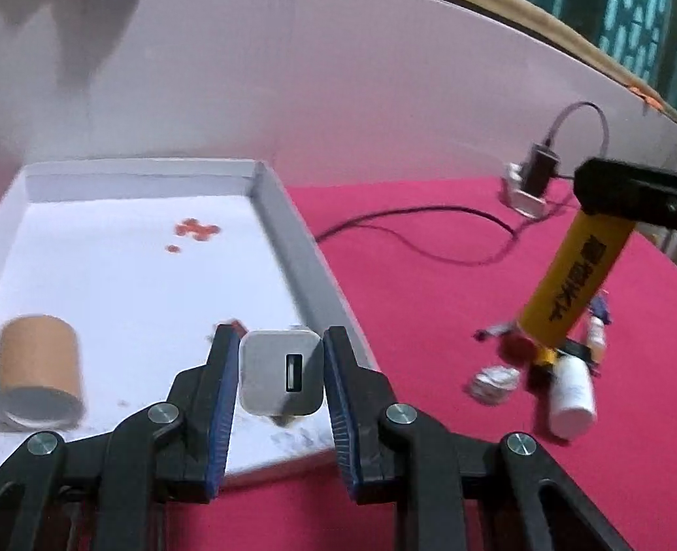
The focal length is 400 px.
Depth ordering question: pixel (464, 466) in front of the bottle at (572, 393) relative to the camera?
yes

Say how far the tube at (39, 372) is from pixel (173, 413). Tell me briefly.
My estimate is 131 millimetres.

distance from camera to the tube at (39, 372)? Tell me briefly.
Estimated at 151 millimetres.

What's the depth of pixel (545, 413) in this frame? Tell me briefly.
Roughly 277 millimetres.

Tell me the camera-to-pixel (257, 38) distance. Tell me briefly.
Roughly 334 millimetres.

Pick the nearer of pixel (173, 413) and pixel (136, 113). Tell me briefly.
Pixel (173, 413) is closest.

